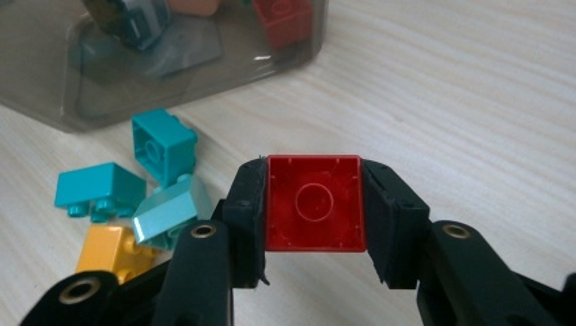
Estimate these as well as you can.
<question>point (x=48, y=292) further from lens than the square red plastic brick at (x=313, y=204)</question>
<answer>No</answer>
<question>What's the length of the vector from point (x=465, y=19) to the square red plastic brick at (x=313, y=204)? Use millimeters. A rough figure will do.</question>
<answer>About 191 mm</answer>
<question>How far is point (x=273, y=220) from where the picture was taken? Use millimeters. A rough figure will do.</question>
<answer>About 94 mm</answer>
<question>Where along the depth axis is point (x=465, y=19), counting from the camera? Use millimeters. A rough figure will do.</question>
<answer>About 201 mm</answer>
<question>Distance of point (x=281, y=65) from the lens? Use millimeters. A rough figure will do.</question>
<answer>About 192 mm</answer>
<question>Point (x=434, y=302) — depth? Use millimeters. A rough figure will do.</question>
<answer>About 66 mm</answer>
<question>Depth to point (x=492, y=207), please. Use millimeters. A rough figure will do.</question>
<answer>About 152 mm</answer>
